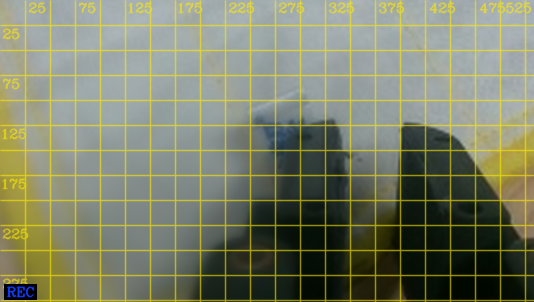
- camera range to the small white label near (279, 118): 0.12 m.
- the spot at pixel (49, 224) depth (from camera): 0.11 m.
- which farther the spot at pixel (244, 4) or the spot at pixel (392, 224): The spot at pixel (244, 4).
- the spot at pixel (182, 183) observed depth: 0.12 m.
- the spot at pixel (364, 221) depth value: 0.10 m.
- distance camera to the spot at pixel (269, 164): 0.12 m.
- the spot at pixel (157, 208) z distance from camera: 0.11 m.
